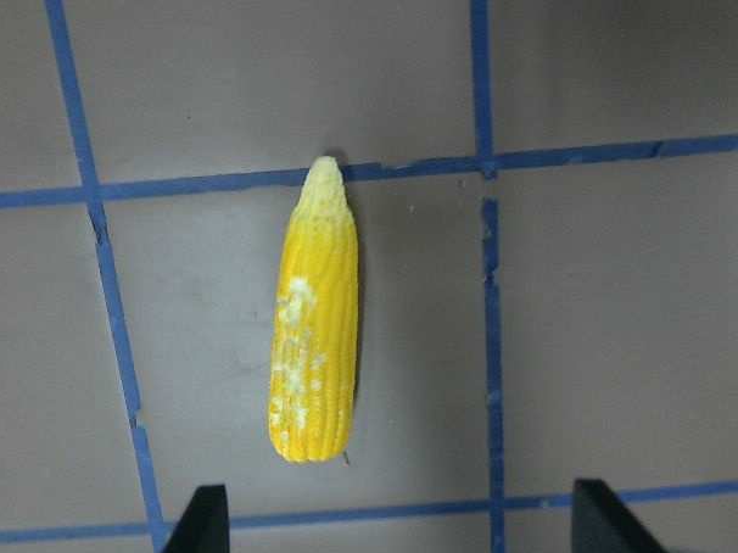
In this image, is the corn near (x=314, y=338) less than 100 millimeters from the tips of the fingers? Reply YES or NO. NO
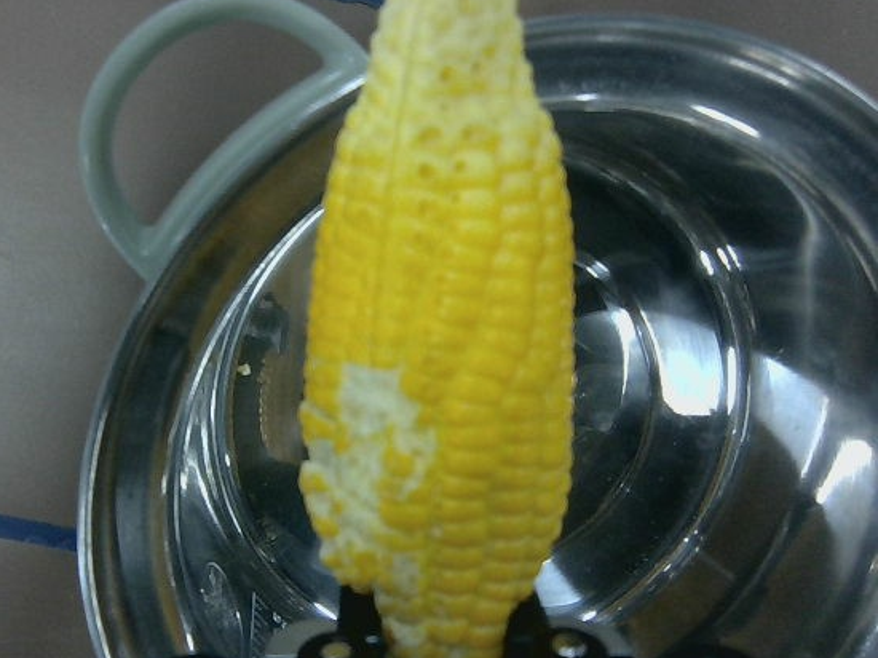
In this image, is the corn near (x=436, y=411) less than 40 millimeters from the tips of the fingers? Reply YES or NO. NO
